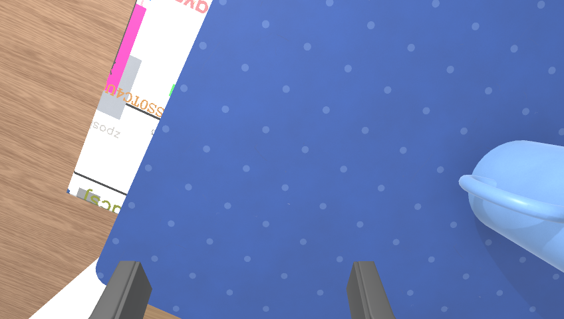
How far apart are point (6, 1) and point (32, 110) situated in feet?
0.98

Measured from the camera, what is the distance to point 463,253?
11.26 inches

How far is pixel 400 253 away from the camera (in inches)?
11.24

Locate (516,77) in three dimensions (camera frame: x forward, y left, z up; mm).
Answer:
(259, -188, 66)

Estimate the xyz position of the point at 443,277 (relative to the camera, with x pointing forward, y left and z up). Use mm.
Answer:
(290, -145, -106)

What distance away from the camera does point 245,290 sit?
291 mm

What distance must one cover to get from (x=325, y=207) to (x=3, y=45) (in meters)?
1.10

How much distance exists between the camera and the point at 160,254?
0.931 feet

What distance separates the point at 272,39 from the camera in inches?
9.92

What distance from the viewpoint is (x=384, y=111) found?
0.862ft

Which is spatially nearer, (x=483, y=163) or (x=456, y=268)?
(x=483, y=163)

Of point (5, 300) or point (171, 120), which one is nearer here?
point (171, 120)

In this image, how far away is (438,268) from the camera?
11.36 inches

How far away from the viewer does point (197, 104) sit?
0.26 meters

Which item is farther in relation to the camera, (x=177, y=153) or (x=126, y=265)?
(x=177, y=153)

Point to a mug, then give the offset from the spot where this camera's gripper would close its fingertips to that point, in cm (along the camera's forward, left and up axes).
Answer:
(528,180), offset (8.5, -17.8, 3.3)

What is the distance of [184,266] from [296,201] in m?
0.12
